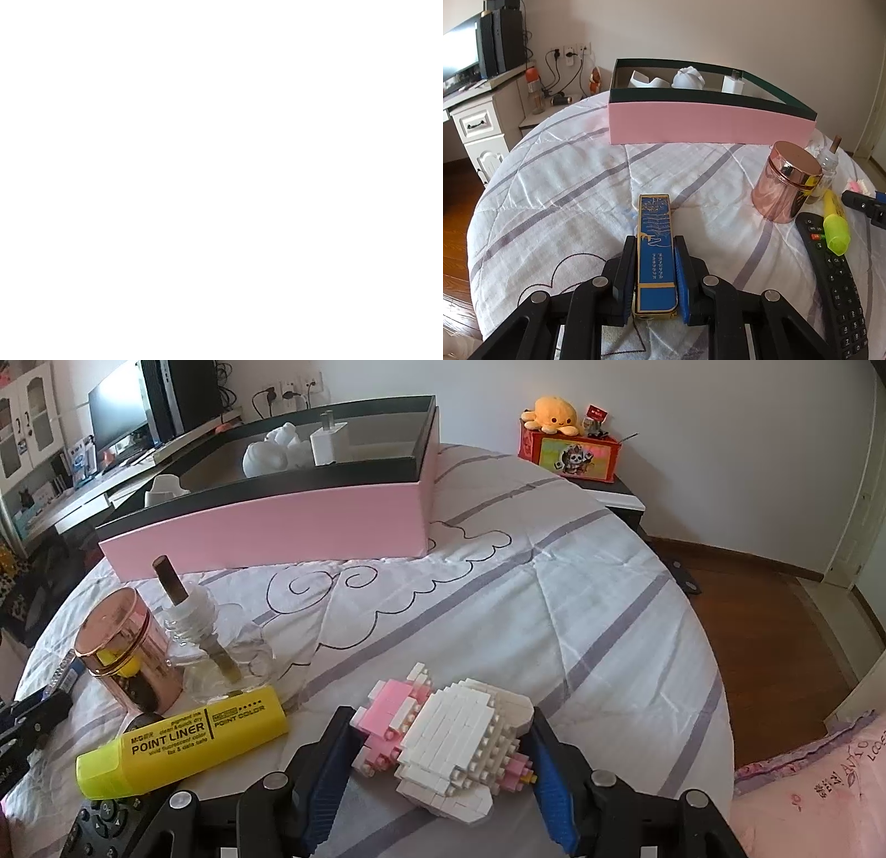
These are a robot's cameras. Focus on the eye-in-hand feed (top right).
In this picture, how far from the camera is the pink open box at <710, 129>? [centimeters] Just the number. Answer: 21.3
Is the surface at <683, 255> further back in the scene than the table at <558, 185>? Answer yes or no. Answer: no
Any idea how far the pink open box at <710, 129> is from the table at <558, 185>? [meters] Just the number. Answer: 0.160
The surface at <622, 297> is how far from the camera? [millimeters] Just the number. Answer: 67
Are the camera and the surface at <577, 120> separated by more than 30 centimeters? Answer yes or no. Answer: no
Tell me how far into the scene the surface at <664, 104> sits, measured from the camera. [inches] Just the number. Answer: 7.4
